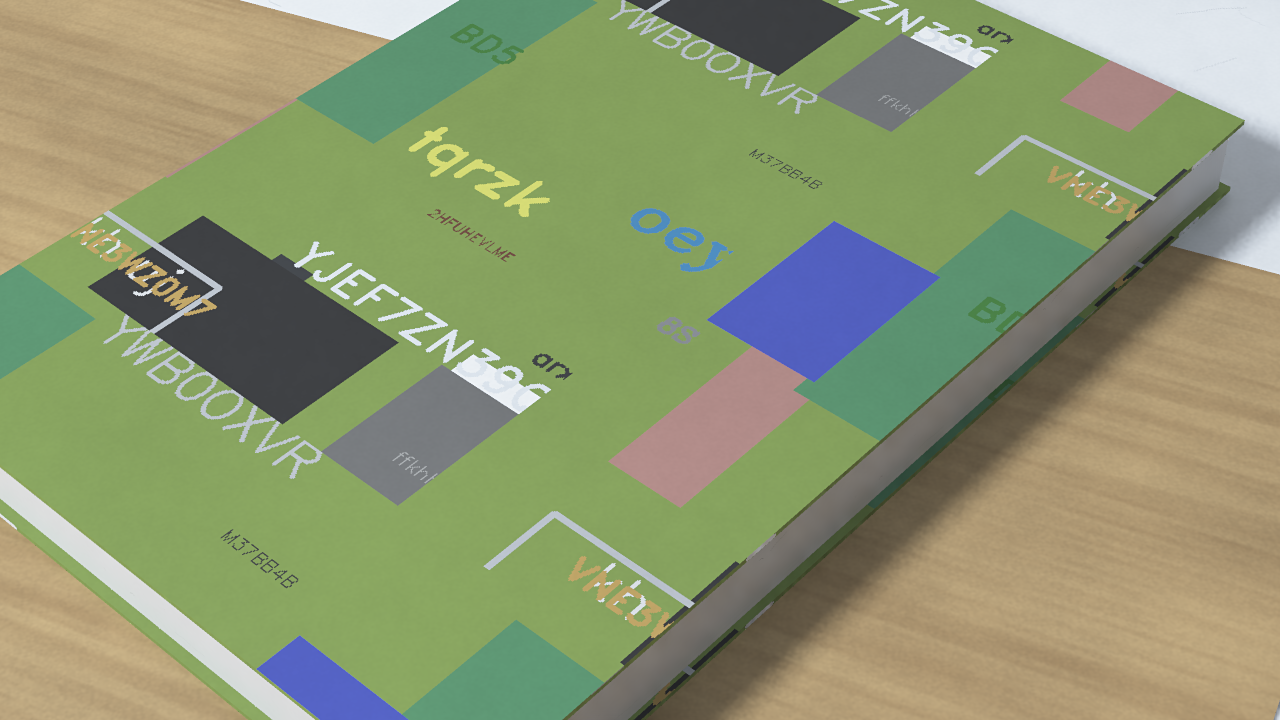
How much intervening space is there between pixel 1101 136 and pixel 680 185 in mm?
78

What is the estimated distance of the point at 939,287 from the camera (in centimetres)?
36.3

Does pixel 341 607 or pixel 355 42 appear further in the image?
pixel 355 42

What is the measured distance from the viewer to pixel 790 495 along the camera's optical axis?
1.078 feet

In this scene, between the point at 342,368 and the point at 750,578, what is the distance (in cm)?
7.7

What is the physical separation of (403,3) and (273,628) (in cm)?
18.7

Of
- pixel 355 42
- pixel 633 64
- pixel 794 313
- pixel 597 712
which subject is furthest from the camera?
pixel 355 42

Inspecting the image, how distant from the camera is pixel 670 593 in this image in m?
0.315

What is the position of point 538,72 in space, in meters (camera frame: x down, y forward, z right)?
(-0.055, 0.410, -0.019)

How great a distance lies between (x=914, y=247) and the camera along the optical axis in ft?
1.216

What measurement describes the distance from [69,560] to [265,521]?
0.126 feet

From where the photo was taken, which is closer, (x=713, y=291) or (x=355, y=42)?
(x=713, y=291)

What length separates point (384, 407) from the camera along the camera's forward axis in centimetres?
34.5

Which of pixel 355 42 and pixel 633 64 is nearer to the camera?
pixel 633 64

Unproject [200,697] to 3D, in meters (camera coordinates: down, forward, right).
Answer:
(0.051, 0.324, -0.066)

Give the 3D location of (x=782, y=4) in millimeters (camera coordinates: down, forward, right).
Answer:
(-70, 425, 28)

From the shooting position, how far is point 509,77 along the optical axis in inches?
16.12

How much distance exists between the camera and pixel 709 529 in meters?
0.324

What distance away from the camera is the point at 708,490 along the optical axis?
330mm

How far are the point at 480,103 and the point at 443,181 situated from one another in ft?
0.079

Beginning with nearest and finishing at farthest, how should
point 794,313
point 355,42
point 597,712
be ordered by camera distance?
point 597,712, point 794,313, point 355,42

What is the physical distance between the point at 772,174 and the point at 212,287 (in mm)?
101

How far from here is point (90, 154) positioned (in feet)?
1.385
